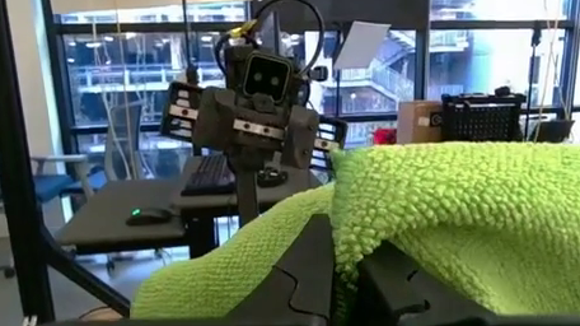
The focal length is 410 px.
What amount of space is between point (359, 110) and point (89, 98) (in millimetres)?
2318

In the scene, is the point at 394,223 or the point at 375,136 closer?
the point at 394,223

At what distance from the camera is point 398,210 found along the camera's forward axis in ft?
0.29

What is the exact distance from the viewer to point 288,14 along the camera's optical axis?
3.39 metres

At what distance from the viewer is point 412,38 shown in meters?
3.58

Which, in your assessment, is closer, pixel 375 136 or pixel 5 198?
pixel 5 198

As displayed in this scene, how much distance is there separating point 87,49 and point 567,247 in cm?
384.9

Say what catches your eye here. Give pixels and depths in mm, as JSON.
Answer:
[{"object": "lime green towel", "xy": [393, 219], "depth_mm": 88}]

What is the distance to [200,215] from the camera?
1165 millimetres

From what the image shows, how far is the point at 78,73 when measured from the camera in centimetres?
343.6

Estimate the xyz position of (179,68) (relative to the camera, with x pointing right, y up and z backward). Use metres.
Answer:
(-0.924, 0.798, -3.483)

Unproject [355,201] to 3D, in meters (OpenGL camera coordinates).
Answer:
(0.015, -0.009, -0.092)

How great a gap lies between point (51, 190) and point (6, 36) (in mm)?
2819

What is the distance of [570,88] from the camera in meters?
3.85

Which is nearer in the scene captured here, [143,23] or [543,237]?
[543,237]

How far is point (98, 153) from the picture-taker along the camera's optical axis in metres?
3.56

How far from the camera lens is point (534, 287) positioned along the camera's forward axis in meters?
0.10

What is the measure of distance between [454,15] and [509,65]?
716 millimetres
